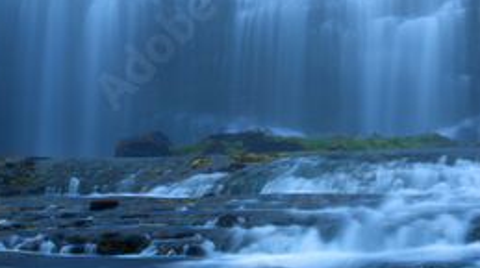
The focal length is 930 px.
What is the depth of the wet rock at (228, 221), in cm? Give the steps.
Edge pixels: (215, 222), (245, 219)
Actual size ≈ 33.1 cm
Size in the image = sqrt((245 - 215)^2 + (222 - 219)^2) = 30 px
Depth = focal length * actual size / size in the image = 930 * 33.1 / 30 = 1026.1 cm
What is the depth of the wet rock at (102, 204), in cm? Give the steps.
Edge pixels: (89, 206), (119, 202)
Actual size ≈ 40.2 cm
Size in the image = sqrt((119 - 89)^2 + (206 - 202)^2) = 30 px
Depth = focal length * actual size / size in the image = 930 * 40.2 / 30 = 1246.2 cm
